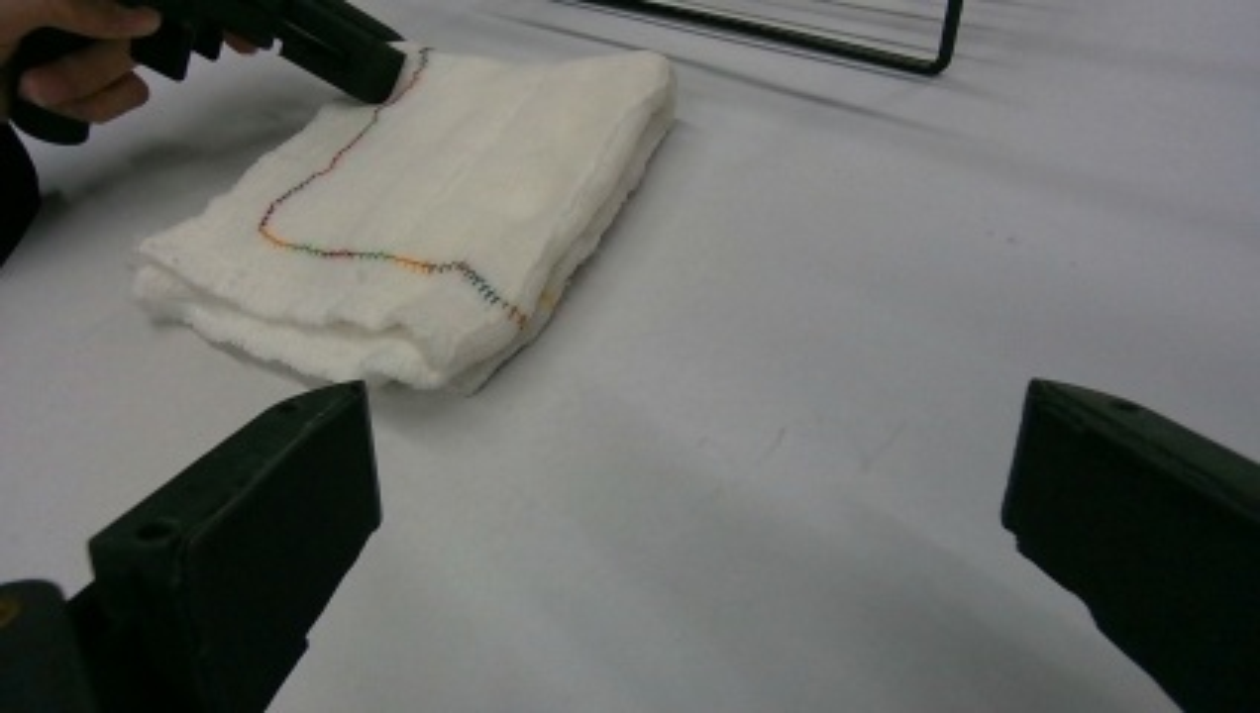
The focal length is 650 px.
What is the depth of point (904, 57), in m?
0.214
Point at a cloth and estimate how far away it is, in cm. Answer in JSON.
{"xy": [378, 262], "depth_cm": 18.3}
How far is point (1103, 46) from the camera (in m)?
0.202
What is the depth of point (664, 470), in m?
0.144
